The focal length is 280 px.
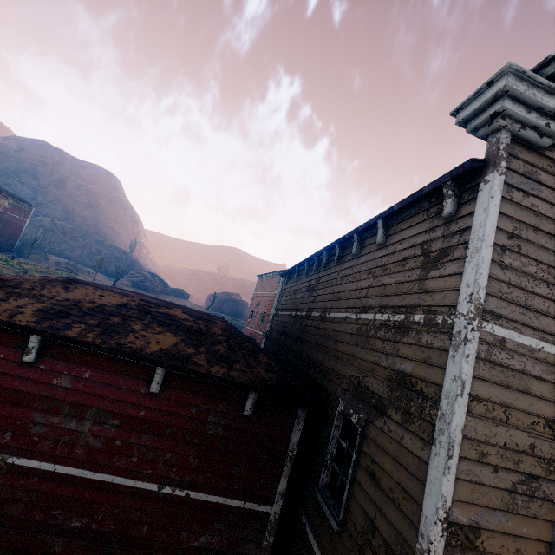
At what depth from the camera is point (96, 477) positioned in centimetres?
477

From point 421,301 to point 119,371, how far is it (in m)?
5.26

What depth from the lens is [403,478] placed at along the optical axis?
339 centimetres

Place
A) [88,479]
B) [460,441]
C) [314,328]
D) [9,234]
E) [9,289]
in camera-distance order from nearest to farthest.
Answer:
[460,441], [88,479], [9,289], [314,328], [9,234]

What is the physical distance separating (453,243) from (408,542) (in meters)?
3.61

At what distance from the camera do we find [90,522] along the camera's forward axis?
4.69 metres

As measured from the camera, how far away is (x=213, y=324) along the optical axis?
7133mm

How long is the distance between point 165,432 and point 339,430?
3.21 m

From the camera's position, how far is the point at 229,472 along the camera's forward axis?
520 centimetres

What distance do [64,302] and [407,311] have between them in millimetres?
6543

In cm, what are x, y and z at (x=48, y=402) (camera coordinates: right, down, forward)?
(-394, 215, 477)

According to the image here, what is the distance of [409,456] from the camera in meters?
3.41

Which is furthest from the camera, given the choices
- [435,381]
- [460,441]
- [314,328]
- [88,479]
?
[314,328]

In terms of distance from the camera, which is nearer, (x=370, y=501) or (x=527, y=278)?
(x=527, y=278)

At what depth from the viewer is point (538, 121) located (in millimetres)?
3551

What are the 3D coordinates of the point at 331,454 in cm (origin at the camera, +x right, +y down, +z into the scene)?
(100, 328, 513)

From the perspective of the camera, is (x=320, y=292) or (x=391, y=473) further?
(x=320, y=292)

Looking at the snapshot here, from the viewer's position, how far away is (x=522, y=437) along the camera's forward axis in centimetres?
318

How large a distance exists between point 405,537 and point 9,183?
8360 centimetres

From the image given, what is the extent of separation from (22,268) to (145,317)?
33.2m

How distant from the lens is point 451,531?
289 centimetres

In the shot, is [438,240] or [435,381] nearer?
[435,381]

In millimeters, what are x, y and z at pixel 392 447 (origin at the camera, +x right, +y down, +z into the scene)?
(1543, 2277, 3727)
